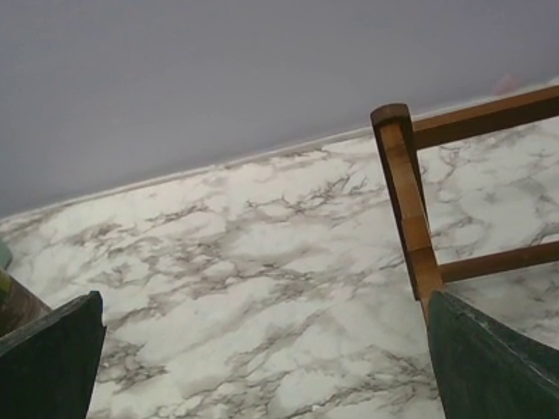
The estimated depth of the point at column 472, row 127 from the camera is 420mm.
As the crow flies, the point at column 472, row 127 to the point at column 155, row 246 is 509mm.
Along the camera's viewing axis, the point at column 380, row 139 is 424mm out.
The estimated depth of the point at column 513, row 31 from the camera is 718mm.
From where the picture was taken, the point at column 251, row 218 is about 772mm away.
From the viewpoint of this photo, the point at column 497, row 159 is 704mm away.
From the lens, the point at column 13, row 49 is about 727mm away.
